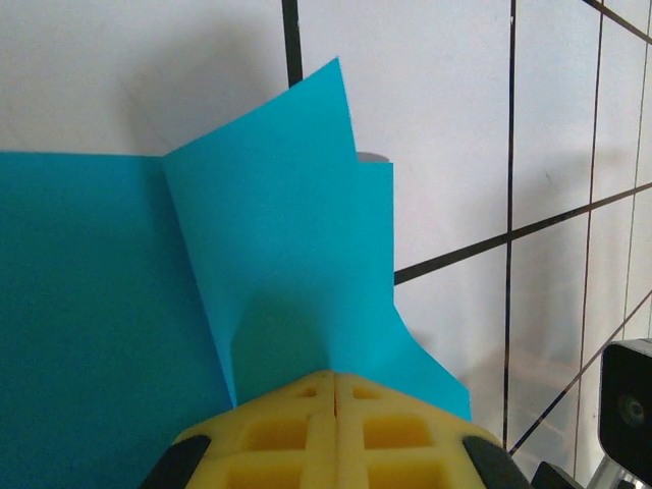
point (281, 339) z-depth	3.2 inches.
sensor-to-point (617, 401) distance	5.4 inches.
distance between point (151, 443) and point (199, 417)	0.4 inches.
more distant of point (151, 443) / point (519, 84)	Point (519, 84).
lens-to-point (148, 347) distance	2.7 inches.
